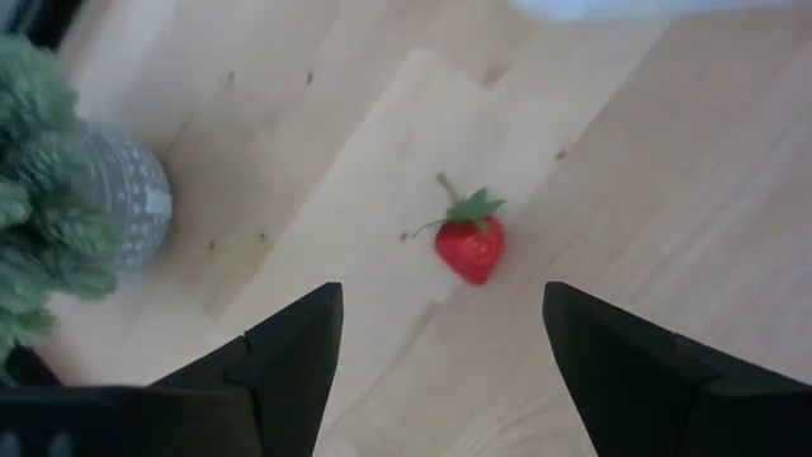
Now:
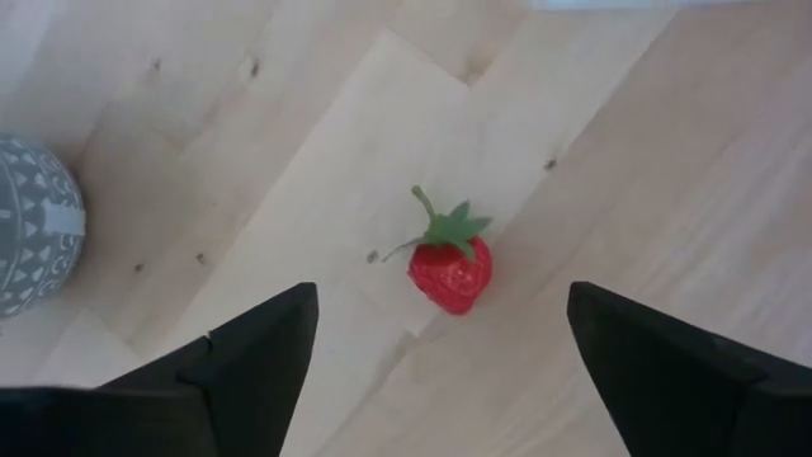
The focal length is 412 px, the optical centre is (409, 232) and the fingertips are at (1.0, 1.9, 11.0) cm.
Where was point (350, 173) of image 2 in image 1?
[387, 164]
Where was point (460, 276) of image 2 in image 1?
[477, 249]
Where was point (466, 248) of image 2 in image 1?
[482, 224]
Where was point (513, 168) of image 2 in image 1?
[526, 158]
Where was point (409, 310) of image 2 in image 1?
[434, 280]
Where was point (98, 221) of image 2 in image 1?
[182, 203]
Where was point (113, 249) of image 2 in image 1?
[193, 227]
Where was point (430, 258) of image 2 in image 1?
[452, 234]
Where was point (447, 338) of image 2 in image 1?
[466, 306]
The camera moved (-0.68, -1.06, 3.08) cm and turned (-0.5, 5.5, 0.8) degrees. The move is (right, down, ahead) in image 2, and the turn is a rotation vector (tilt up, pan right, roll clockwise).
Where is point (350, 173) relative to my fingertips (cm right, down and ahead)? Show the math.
In image 1: (387, 164)
Lens distortion: small, but there's too little parallax to triangulate reliably
Estimated depth ≈ 18.1 cm
Right of the camera = (x − centre x) × depth ÷ focal length = (350 − 409) × 18.1 ÷ 412 = -2.6 cm
Down from the camera = (y − centre y) × depth ÷ focal length = (173 − 232) × 18.1 ÷ 412 = -2.6 cm
Offset = (right, down, depth) − fingertips = (-2.6, -2.6, 18.1) − (1.0, 1.9, 11.0) = (-3.6, -4.5, 7.1) cm
Would the fingertips close on that exact spot? no
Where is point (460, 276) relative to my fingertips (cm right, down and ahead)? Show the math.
In image 1: (477, 249)
Lens distortion: small
Without the rotation = (477, 249) rotated by (0.5, -5.5, -0.8) degrees = (437, 245)
Disparity in y = 245 − 276 = -31 px
Pixels from centre = 245 − 232 = 13 px
Depth = (focal length × move down − pixels from centre × move ahead) ÷ disparity = (412 × (-1.06) − 13 × 3.08) ÷ (-31) = (-436.72 − 40.04) ÷ (-31) = -476.76 ÷ (-31) = 15.4 cm
Right of the camera = (x − centre x) × depth ÷ focal length = (460 − 409) × 15.4 ÷ 412 = 1.9 cm
Down from the camera = (y − centre y) × depth ÷ focal length = (276 − 232) × 15.4 ÷ 412 = 1.6 cm
Offset = (right, down, depth) − fingertips = (1.9, 1.6, 15.4) − (1.0, 1.9, 11.0) = (0.9, -0.3, 4.4) cm
Would the fingertips close on that exact spot? no
